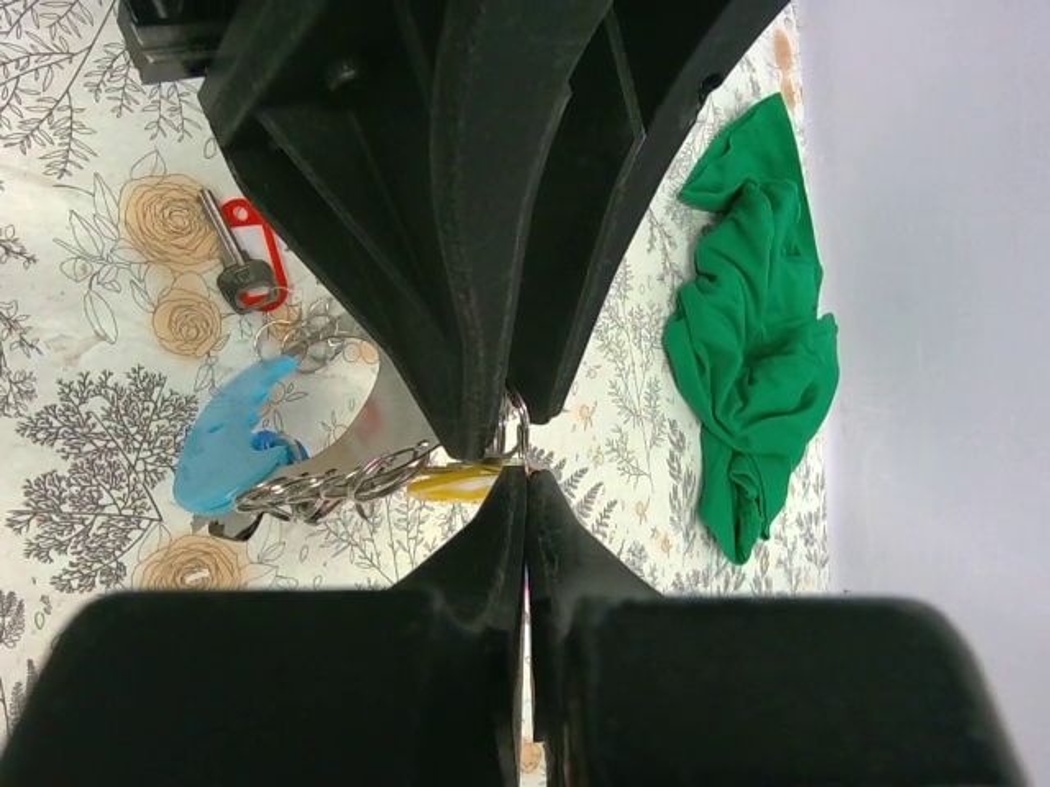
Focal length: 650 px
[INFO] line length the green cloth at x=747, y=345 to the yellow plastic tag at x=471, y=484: 387 mm
